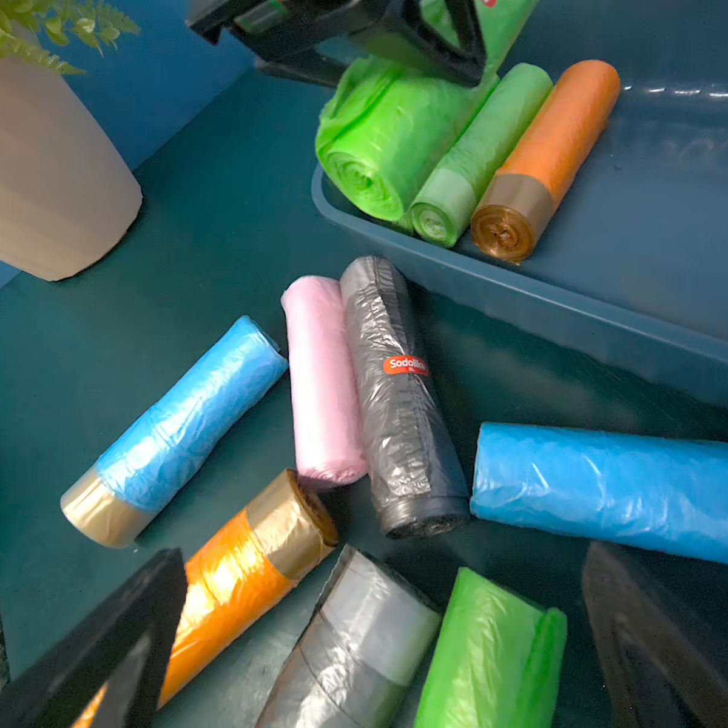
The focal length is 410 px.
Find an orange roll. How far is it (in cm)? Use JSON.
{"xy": [531, 183], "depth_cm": 25.0}
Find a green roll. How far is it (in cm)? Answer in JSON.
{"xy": [495, 671], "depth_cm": 15.0}
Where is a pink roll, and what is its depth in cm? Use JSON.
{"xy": [325, 400], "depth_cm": 23.8}
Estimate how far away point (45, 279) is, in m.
0.47
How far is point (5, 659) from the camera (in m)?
0.27
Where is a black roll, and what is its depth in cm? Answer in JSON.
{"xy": [414, 466], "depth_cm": 19.1}
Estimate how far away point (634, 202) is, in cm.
27.3
